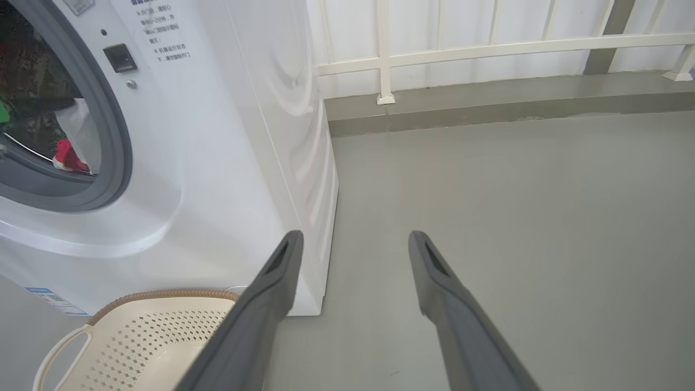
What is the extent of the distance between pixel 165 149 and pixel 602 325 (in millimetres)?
727

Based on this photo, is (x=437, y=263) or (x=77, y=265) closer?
(x=437, y=263)

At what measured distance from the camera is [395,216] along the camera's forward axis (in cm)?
73.2

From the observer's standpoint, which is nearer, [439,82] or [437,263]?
[437,263]

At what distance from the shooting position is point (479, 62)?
1132mm

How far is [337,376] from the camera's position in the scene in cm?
45.6

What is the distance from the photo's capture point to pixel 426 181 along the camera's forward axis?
0.829 meters

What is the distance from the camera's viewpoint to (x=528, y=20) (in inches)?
36.79

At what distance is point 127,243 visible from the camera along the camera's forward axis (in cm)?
40.8

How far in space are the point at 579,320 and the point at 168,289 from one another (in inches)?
29.00

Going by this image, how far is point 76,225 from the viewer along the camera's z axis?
0.395 meters

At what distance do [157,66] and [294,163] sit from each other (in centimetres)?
20.7

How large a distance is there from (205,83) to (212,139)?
0.054 meters

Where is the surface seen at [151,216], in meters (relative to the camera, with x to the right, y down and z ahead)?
(-0.275, -0.004, 0.371)

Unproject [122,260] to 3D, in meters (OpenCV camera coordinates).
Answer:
(-0.358, 0.066, 0.417)

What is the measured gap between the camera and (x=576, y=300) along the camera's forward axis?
1.614ft

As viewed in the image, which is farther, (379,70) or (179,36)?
(379,70)

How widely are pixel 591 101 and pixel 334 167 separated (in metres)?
0.996

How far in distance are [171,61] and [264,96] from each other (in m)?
0.105

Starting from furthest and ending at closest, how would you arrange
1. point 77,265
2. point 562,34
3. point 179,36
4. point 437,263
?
point 562,34 → point 77,265 → point 179,36 → point 437,263

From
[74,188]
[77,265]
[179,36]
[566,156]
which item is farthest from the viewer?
[566,156]

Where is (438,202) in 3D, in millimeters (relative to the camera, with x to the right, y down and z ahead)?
(261, -48, 751)

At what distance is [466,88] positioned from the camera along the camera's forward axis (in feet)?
3.781
